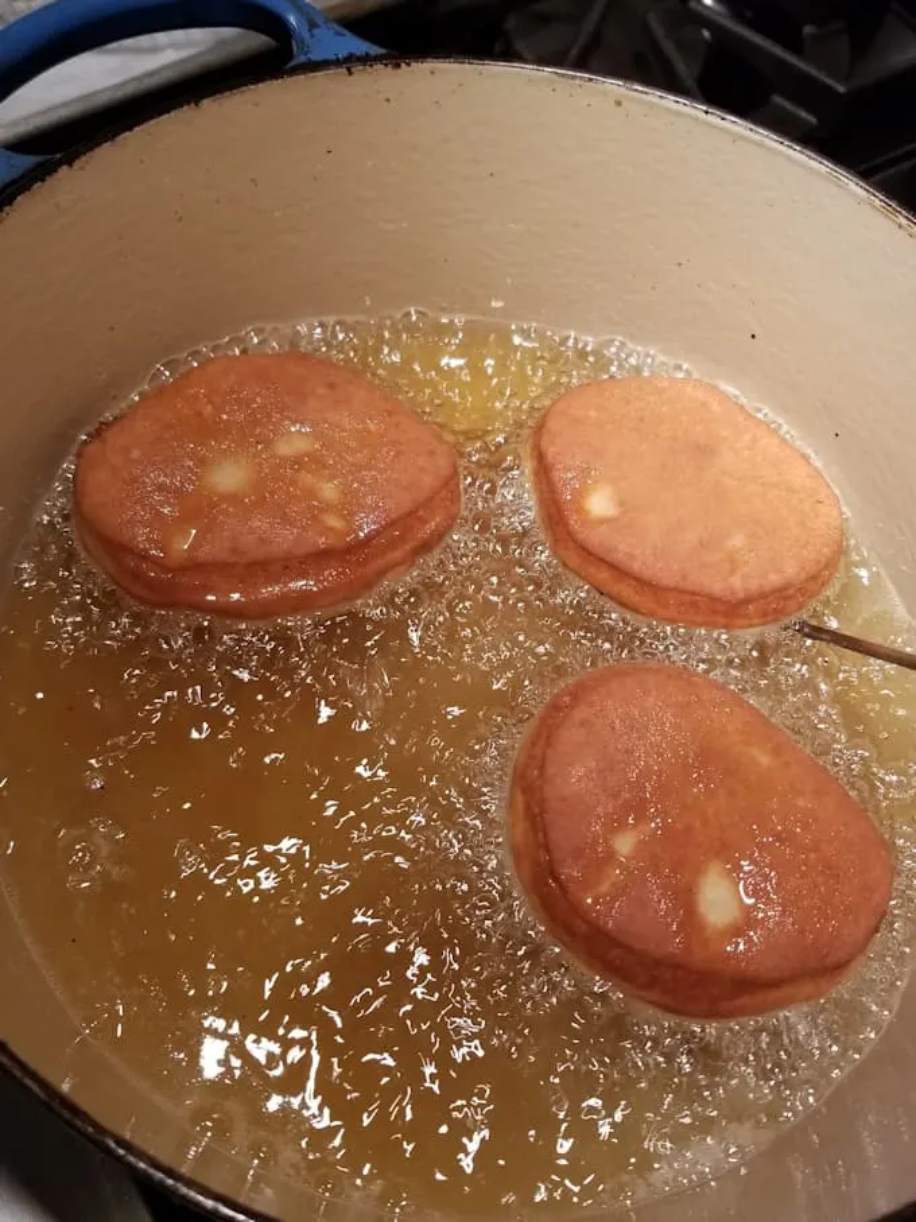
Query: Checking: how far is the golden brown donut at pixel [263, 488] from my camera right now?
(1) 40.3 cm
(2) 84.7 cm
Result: 1
